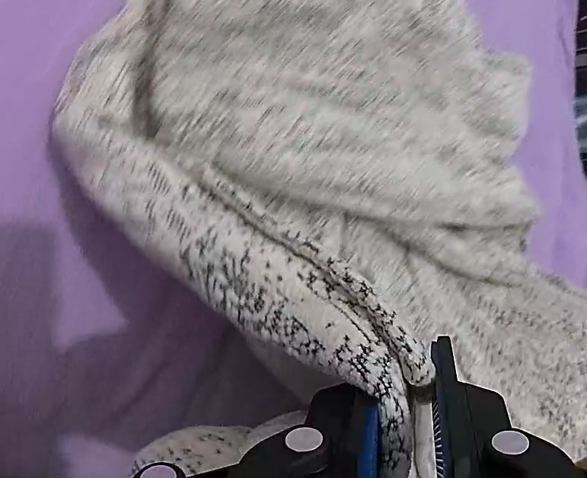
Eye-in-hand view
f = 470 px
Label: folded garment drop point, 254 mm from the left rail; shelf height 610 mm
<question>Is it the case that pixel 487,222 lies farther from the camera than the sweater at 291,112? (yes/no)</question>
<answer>yes</answer>
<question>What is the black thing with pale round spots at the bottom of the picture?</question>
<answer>the gripper's jaws</answer>
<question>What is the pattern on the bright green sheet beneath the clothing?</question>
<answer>The sheet is not green; it is plain purple.</answer>
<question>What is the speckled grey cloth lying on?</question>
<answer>a purple cloth surface</answer>
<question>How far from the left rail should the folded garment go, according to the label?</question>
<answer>254 mm</answer>
